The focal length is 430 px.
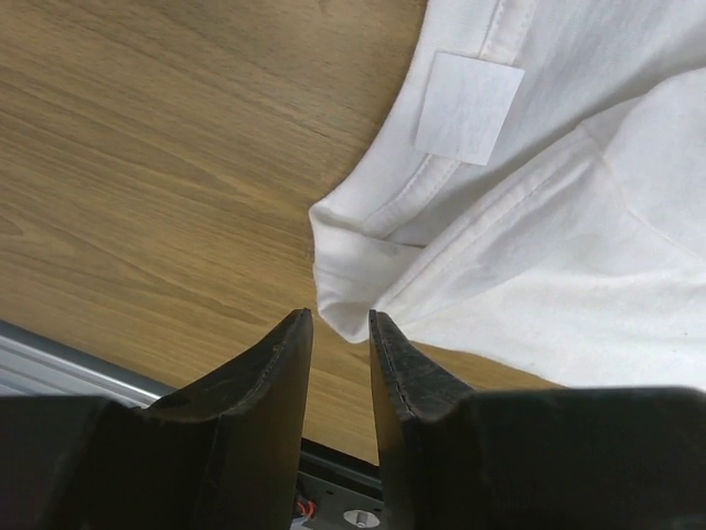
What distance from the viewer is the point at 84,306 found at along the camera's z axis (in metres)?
0.252

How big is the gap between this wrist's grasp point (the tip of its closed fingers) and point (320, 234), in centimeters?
4.2

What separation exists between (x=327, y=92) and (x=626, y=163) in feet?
0.322

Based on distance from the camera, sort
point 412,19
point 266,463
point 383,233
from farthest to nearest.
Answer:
point 383,233 > point 412,19 > point 266,463

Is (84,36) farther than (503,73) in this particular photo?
Yes

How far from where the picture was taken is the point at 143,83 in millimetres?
158

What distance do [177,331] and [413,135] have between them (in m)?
0.179

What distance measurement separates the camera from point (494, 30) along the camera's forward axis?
4.87 inches

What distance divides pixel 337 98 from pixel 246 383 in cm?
10.4

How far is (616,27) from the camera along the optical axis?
0.117 m

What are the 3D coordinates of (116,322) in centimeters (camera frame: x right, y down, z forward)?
(-14.3, 3.1, 25.6)

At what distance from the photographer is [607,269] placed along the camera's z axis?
158 mm

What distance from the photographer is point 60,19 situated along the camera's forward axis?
0.149 meters

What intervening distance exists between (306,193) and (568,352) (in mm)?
133

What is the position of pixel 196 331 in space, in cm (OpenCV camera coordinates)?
(-9.1, 3.5, 24.6)

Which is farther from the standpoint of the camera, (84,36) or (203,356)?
(203,356)

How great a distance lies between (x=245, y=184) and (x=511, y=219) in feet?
0.344

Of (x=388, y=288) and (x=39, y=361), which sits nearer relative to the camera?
(x=388, y=288)

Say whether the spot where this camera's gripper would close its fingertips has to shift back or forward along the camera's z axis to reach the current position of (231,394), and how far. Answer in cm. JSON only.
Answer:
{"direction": "back", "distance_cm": 7.1}

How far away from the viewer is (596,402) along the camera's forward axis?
3.4 centimetres

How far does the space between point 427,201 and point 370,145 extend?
30 millimetres

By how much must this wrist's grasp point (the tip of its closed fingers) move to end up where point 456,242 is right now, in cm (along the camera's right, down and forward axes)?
(4.3, -2.7, 1.3)

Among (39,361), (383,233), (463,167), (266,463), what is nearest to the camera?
(266,463)

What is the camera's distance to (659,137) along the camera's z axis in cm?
12.5

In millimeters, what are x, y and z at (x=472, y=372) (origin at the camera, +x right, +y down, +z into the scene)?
(60, 52, 222)

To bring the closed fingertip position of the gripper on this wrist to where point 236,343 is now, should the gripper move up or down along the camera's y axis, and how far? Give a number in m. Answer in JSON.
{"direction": "down", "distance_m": 0.025}

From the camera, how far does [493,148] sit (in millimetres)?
143
